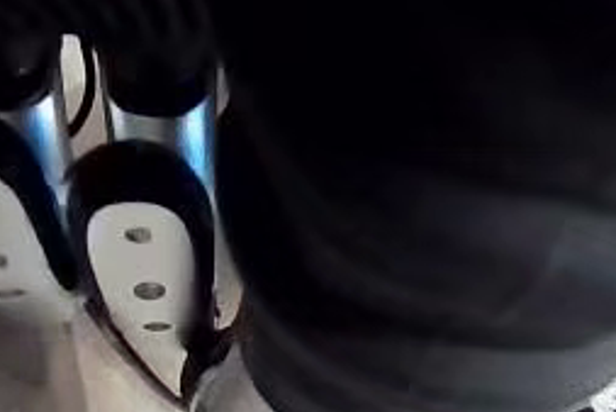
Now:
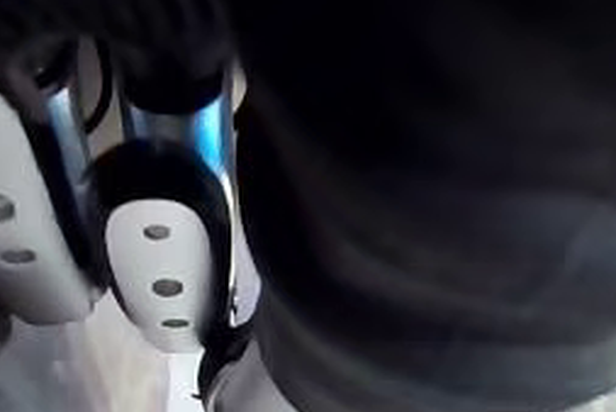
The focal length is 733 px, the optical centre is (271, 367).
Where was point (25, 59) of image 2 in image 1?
on the gripper
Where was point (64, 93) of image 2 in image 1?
on the gripper
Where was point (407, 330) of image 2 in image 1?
on the gripper
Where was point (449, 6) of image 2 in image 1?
on the gripper
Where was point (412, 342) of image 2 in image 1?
on the gripper
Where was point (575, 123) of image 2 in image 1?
on the gripper
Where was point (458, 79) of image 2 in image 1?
on the gripper
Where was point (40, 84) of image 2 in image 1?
on the gripper
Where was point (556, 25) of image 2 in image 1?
on the gripper
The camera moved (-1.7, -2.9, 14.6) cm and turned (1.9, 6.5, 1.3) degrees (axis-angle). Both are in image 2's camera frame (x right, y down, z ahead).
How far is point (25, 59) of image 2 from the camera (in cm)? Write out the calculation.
Match in image 1: it moves with the camera, so can't triangulate
Estimated depth ≈ 8.1 cm
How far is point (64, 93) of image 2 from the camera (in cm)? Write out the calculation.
Match in image 1: it moves with the camera, so can't triangulate
Estimated depth ≈ 8.8 cm
